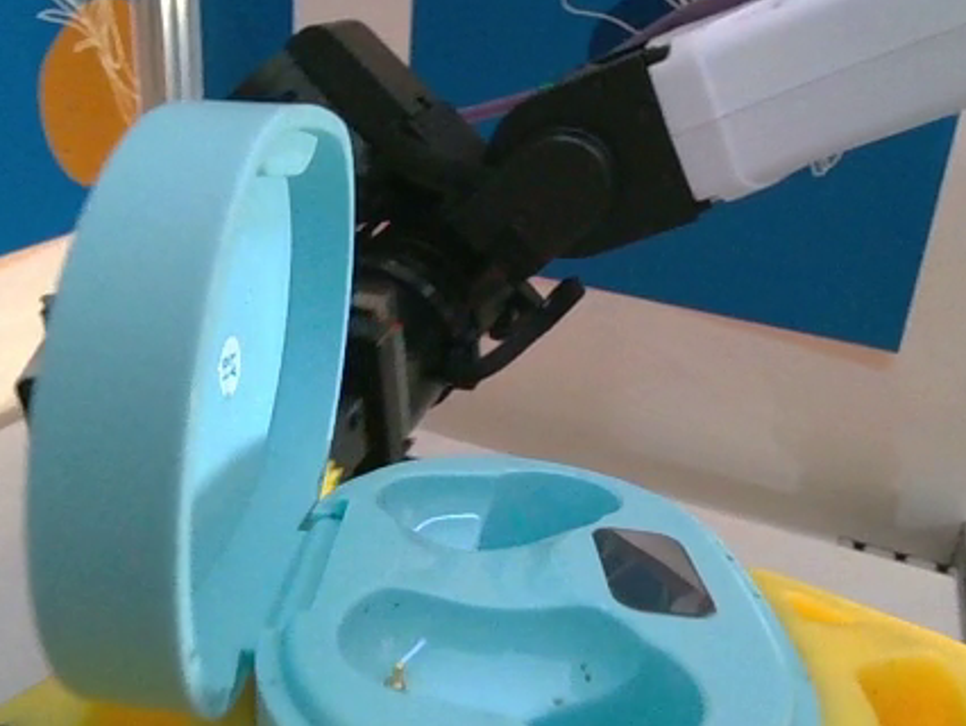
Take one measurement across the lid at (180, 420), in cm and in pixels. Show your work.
Real size ≈ 4.8 cm
Opposite edges: (131, 700), (237, 104)
Size in the image = √((237 − 131)² + (700 − 104)²) = 605 px
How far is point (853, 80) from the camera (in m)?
0.27
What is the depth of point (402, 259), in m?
0.30
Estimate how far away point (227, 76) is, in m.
0.80
